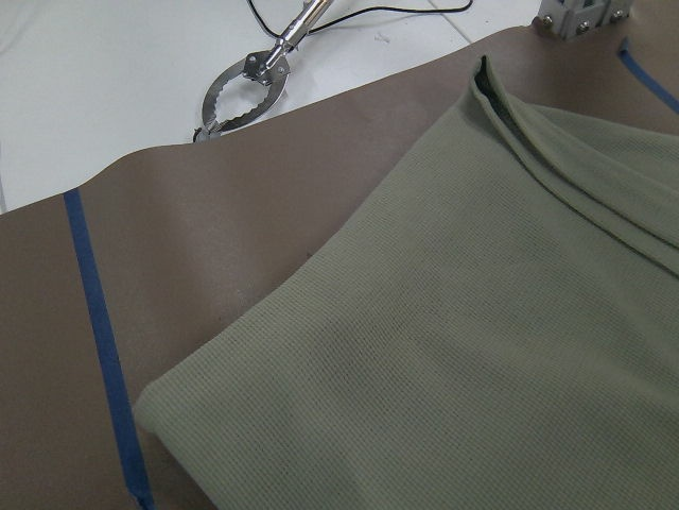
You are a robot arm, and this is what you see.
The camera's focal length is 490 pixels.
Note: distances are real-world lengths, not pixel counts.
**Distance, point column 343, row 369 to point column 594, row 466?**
Close to 12.4 centimetres.

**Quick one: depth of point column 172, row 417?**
Somewhere near 23.3 centimetres.

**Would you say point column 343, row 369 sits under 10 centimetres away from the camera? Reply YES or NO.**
NO

